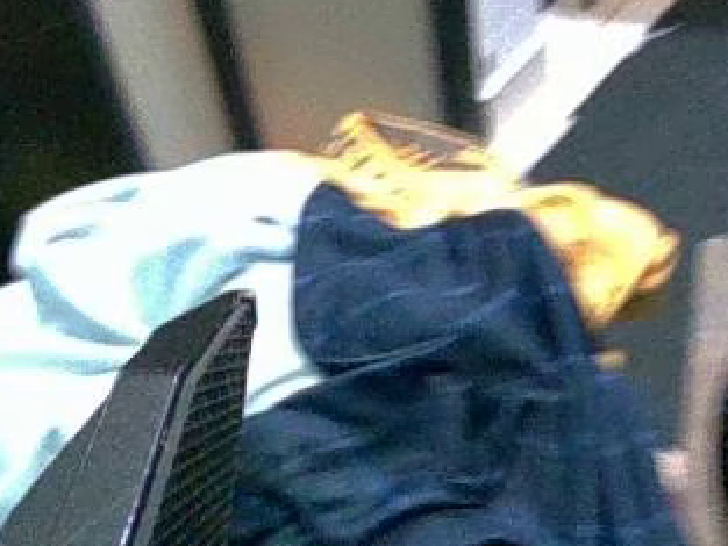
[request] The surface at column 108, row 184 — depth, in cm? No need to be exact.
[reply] 41 cm.
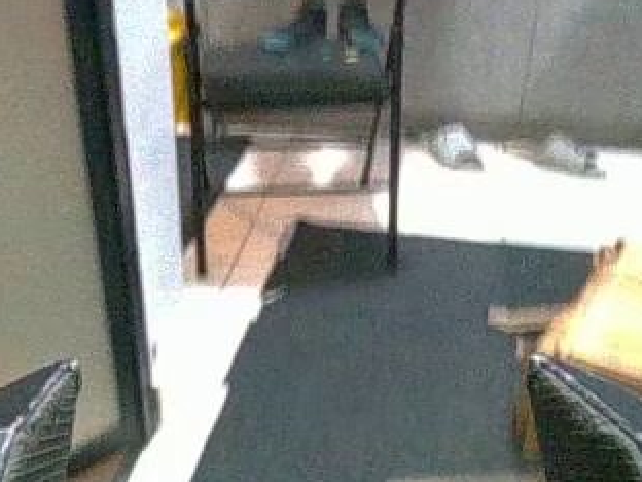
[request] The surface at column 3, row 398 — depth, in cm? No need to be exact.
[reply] 9 cm.
